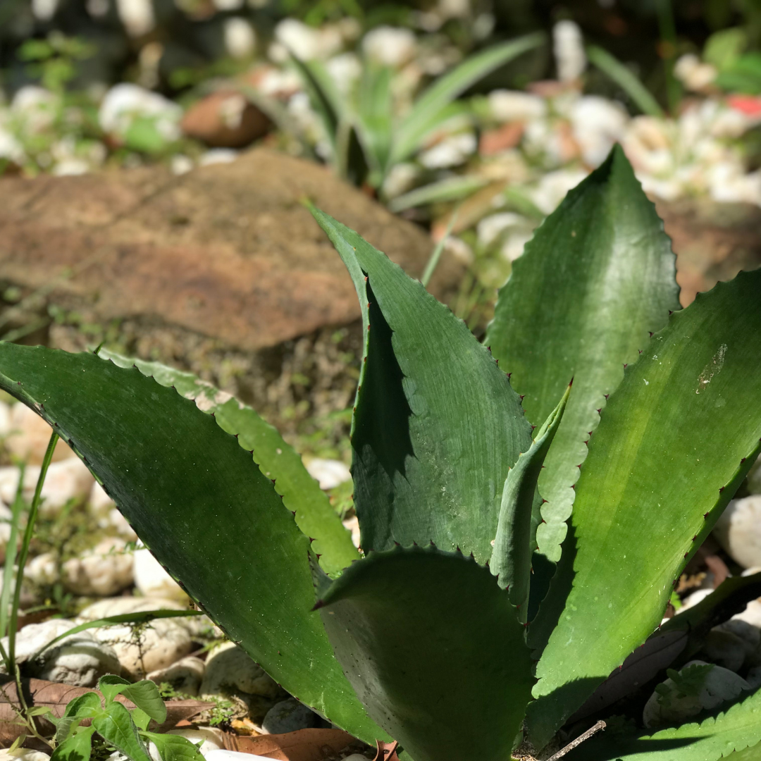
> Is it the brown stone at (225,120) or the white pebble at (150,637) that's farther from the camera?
the brown stone
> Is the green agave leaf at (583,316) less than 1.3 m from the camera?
yes
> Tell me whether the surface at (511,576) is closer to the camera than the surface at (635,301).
yes
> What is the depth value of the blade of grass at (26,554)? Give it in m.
0.593 m
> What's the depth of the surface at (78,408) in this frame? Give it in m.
0.519 m
